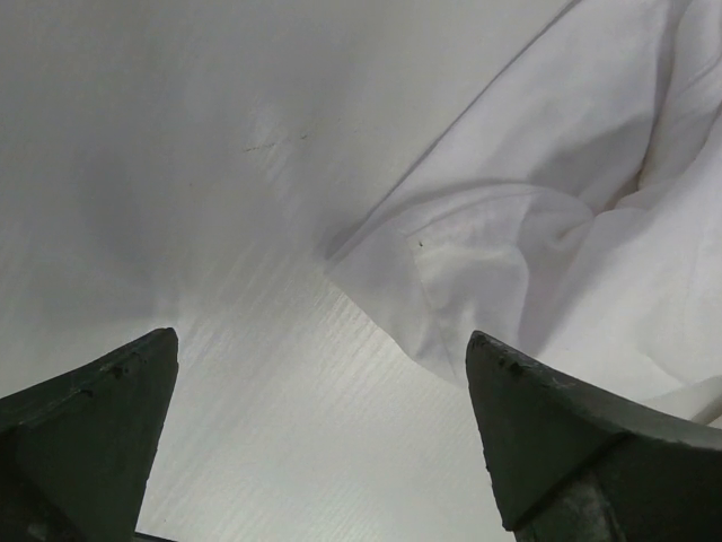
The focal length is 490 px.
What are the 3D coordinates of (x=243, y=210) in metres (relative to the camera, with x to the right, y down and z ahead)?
(-0.038, -0.019, 0.153)

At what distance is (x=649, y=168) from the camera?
0.19 metres

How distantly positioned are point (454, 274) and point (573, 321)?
39 millimetres

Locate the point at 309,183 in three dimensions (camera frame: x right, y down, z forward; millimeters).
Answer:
(-17, -28, 156)

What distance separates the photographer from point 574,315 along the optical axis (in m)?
0.15

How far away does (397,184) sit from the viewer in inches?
6.59

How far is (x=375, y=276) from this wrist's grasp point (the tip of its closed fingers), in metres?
0.04

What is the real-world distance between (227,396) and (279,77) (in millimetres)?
112

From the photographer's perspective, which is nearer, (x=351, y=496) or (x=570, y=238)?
(x=570, y=238)

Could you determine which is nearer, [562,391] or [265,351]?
[562,391]

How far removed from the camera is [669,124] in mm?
179

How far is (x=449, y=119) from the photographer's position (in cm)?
16.6

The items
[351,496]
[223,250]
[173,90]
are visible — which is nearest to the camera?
[173,90]

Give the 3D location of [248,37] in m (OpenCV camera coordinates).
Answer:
(-0.032, -0.066, 0.136)

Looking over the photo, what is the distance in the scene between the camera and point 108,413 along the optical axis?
98 millimetres

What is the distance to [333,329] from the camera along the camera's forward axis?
0.18 m

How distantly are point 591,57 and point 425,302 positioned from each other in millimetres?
104

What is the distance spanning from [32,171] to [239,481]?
13.7 cm

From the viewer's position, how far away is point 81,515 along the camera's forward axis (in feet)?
0.28

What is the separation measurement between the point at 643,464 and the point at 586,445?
14 mm

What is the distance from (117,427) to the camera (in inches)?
4.04

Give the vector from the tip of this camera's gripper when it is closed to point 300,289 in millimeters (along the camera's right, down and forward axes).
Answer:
(-8, -14, 21)

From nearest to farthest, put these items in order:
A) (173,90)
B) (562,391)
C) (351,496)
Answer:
(562,391)
(173,90)
(351,496)

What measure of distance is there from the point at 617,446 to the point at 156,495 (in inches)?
6.72

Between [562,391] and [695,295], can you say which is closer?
[562,391]

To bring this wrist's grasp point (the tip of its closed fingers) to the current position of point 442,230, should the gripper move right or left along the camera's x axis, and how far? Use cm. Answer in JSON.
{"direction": "right", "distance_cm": 4.1}

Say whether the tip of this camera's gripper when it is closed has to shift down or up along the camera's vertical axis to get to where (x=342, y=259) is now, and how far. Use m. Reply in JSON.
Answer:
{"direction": "up", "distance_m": 0.024}
